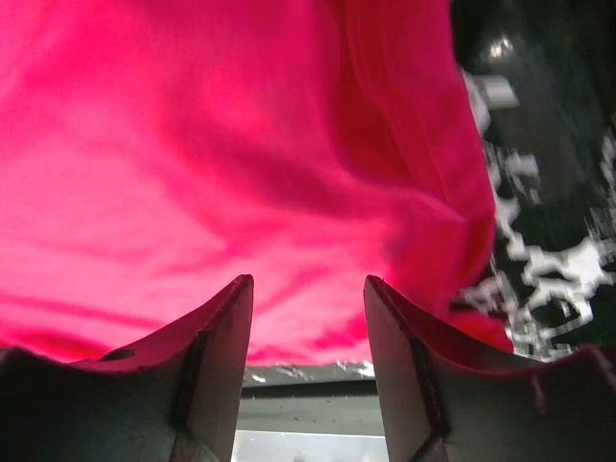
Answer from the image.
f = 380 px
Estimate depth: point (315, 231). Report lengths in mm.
144 mm, roughly.
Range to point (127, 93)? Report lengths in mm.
Maybe 108 mm.
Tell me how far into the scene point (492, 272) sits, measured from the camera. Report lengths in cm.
Looks like 14.8 cm.
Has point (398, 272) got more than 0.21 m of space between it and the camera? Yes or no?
no
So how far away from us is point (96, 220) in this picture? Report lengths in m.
Approximately 0.164 m.
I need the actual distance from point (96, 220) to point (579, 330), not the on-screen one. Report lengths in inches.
I get 8.8 in.
